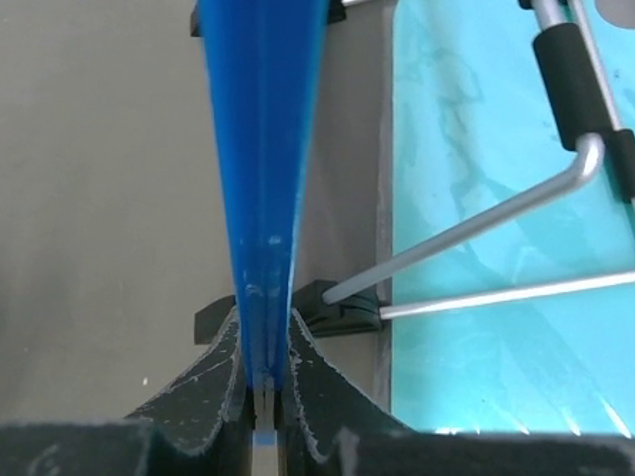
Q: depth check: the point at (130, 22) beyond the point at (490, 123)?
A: Yes.
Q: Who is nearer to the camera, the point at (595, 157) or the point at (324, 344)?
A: Going with the point at (595, 157).
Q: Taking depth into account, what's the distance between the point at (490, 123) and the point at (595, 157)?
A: Close to 125 mm.
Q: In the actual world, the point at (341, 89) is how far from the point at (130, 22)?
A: About 130 mm.
